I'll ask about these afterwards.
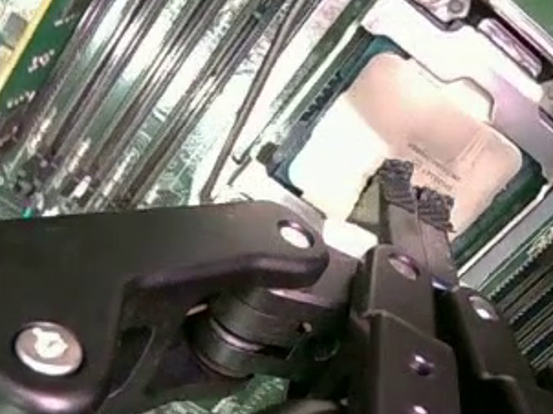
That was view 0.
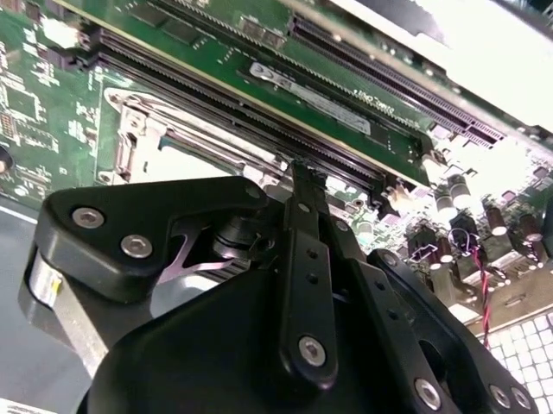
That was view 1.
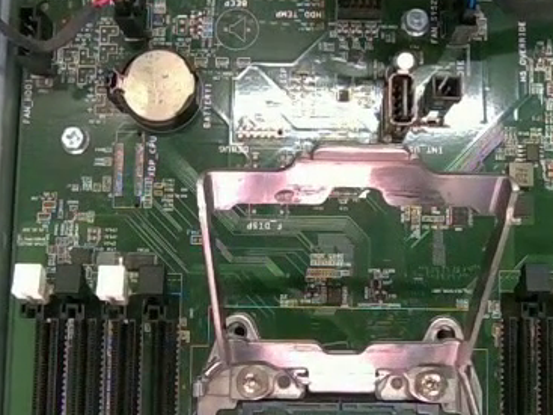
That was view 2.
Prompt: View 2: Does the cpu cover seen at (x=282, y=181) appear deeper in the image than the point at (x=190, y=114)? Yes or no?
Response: no

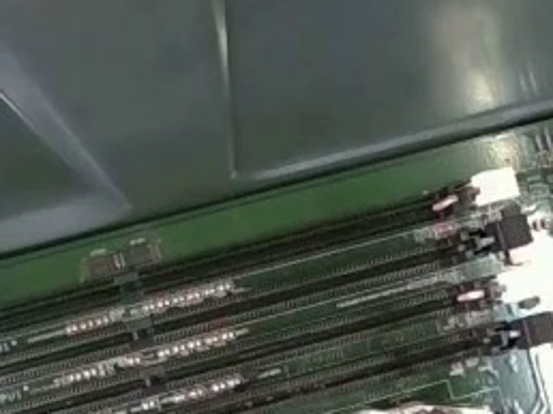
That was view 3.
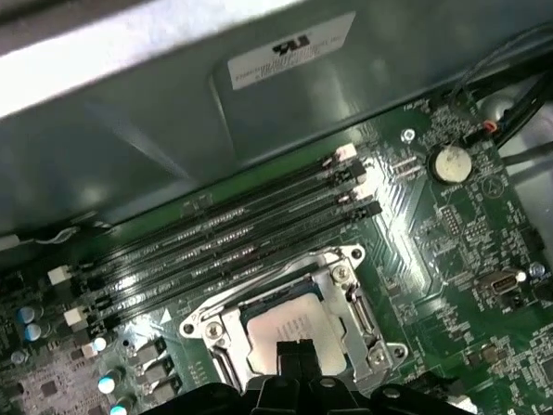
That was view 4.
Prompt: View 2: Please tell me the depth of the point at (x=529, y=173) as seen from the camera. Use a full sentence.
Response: The point at (x=529, y=173) sits 6.4 inches from the camera.

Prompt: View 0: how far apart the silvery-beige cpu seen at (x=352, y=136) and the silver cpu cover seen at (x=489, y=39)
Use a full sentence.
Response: From the silvery-beige cpu seen at (x=352, y=136) to the silver cpu cover seen at (x=489, y=39) it is 1.4 inches.

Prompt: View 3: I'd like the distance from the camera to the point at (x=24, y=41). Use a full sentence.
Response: The distance from the camera to the point at (x=24, y=41) comes out to 3.3 inches.

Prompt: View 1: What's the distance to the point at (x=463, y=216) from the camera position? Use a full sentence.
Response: The camera is separated from the point at (x=463, y=216) by 6.5 inches.

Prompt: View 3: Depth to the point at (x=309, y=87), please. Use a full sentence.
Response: The distance between the lens and the point at (x=309, y=87) is 4.9 inches.

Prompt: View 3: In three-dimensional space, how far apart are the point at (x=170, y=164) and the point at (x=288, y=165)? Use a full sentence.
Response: Measured in 3D, the distance from the point at (x=170, y=164) to the point at (x=288, y=165) is 1.3 inches.

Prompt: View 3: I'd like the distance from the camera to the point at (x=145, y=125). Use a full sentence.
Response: Relative to the camera, the point at (x=145, y=125) sits at a depth of 4.7 inches.

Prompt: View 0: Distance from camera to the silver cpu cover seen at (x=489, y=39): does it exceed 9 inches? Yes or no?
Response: no

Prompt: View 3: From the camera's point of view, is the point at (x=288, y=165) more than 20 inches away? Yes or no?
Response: no

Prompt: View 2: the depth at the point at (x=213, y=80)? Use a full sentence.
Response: The point at (x=213, y=80) is at a depth of 6.8 inches.

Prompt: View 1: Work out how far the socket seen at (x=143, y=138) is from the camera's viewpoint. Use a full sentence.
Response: The depth of the socket seen at (x=143, y=138) is 6.3 inches.

